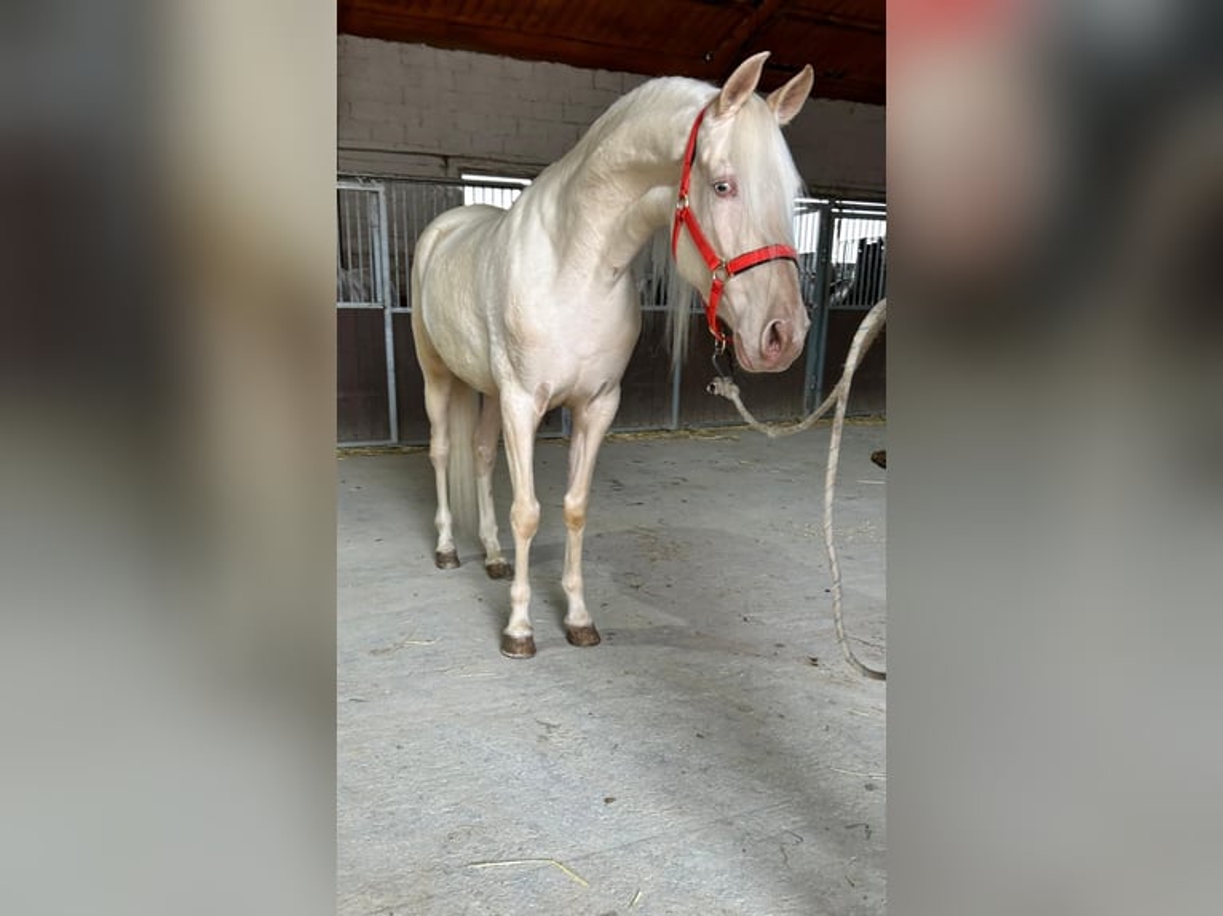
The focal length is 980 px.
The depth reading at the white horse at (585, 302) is 3.13 m.
